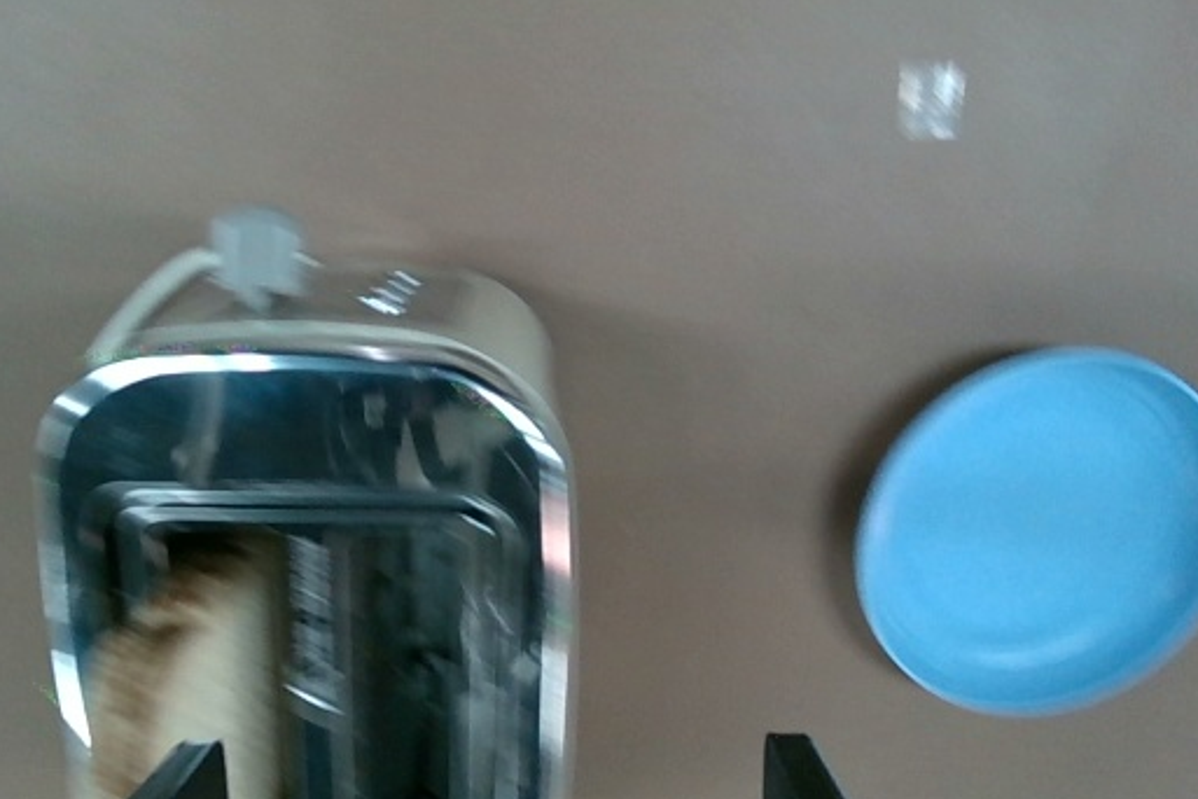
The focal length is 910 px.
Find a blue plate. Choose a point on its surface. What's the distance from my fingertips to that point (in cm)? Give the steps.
Where the fingertips would meet: pixel (502, 754), depth ≈ 16.4 cm
Blue plate: pixel (1052, 529), depth ≈ 47.3 cm
Ahead = object depth - fingertip depth = 47.3 - 16.4 = 30.9 cm
Right of the fingertips ≈ 27.0 cm
Down from the fingertips ≈ -0.1 cm
Total distance = √(ahead² + right² + down²) = √(30.9² + 27.0² + (-0.1)²) = 41.0 cm
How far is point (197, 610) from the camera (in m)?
0.26
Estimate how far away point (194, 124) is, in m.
0.40
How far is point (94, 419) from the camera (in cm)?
24.8
